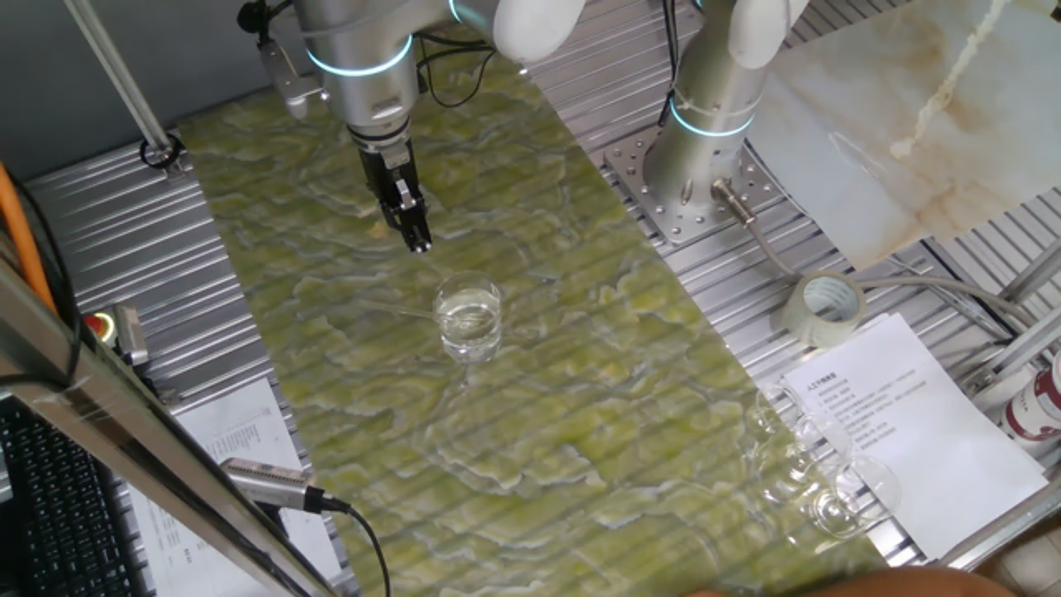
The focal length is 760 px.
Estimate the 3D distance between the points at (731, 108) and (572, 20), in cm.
44.9
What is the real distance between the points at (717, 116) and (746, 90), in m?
0.056
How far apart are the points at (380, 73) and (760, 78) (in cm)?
55.9
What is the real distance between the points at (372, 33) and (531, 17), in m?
0.145
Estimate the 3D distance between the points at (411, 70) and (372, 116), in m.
0.061
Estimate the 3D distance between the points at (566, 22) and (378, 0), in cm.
16.5
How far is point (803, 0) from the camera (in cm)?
94.4
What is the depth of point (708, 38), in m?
0.995
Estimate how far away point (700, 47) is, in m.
1.016
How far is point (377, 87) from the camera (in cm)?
73.4
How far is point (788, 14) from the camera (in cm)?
94.6
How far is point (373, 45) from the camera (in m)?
0.693
